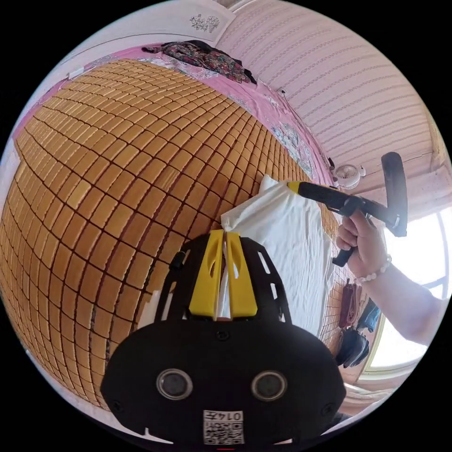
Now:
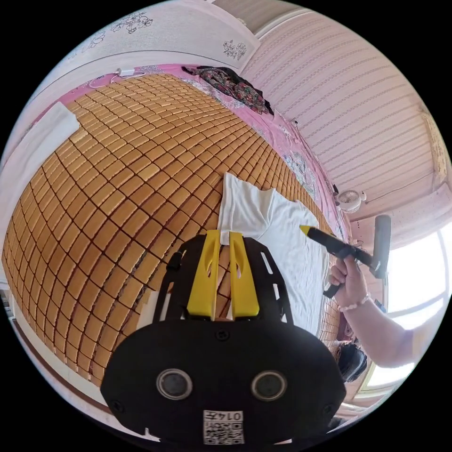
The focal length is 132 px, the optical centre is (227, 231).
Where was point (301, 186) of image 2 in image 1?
[296, 163]
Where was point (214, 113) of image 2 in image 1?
[175, 86]
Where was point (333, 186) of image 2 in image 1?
[329, 159]
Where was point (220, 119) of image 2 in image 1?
[182, 92]
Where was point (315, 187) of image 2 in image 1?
[311, 162]
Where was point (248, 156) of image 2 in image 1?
[222, 132]
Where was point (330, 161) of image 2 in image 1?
[324, 132]
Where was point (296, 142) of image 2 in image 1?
[286, 113]
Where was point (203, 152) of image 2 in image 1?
[152, 140]
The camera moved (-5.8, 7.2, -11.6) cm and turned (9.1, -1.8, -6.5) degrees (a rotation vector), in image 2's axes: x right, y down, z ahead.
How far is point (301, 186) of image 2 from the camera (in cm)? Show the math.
In image 1: (296, 163)
Lens distortion: too large to triangulate
Estimated depth ≈ 74.1 cm
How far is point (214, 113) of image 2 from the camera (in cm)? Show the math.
In image 1: (175, 86)
Lens distortion: too large to triangulate
Estimated depth ≈ 47.0 cm
